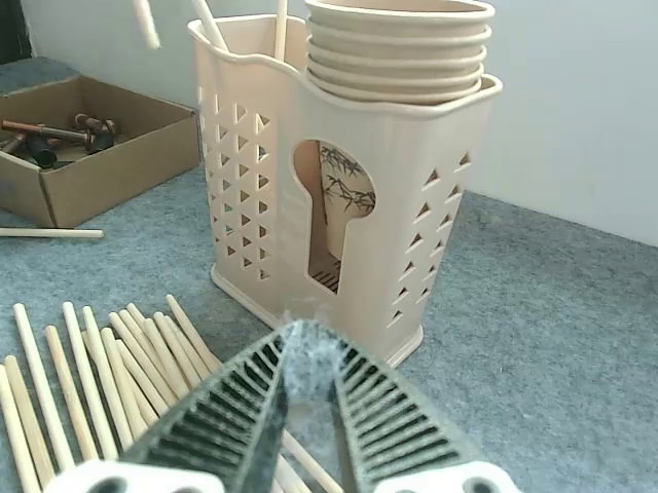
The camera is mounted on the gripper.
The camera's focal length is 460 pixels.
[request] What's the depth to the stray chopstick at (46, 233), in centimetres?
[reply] 33 cm
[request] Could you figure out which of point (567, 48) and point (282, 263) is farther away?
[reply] point (567, 48)
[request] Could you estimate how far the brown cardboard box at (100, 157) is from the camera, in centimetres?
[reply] 34 cm
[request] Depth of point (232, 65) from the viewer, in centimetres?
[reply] 21 cm
